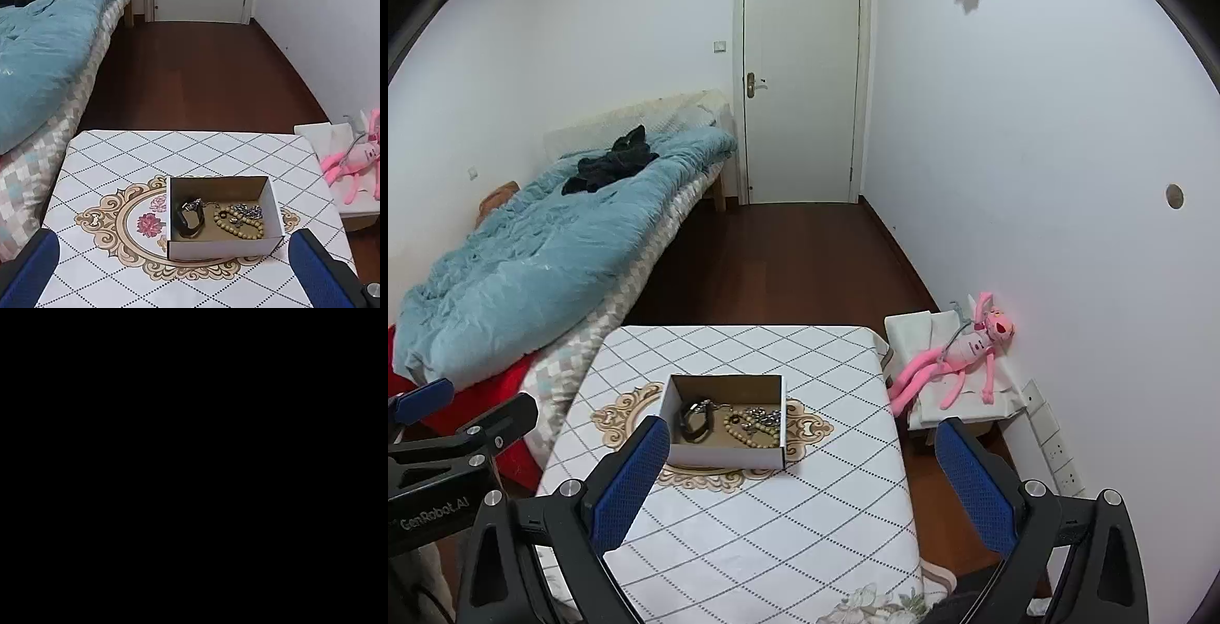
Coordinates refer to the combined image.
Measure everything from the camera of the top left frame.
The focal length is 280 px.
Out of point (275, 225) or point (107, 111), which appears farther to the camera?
point (107, 111)

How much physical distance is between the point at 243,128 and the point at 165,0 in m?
1.467

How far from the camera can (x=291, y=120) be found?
1.453 m

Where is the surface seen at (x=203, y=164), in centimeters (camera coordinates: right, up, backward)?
(2.9, -2.2, -58.4)

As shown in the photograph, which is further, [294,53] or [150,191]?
[294,53]

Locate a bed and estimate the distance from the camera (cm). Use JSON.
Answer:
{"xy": [60, 131], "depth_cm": 63.2}

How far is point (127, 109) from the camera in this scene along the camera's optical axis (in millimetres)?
1407

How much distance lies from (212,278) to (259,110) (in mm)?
1202

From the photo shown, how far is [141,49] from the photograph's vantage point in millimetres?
1867

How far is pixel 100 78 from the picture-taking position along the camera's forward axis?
159.3 cm

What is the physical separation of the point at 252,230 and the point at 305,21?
1.446 meters

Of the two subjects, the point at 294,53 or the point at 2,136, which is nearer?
the point at 2,136

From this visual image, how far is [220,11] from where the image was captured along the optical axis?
2.243 m

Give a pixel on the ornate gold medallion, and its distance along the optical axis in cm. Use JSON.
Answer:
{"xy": [115, 227], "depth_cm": 46.9}

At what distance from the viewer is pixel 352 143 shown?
0.938m

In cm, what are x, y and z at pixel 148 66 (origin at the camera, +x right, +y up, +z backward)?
(-25.7, 56.2, -171.9)

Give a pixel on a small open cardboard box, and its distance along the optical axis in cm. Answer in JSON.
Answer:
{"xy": [223, 217], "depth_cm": 49.6}

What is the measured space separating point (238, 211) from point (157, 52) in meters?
1.610

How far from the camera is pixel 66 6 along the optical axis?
89.8cm

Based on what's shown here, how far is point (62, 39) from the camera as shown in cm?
67.7

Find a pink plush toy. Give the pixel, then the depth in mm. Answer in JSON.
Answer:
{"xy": [360, 158], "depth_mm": 895}
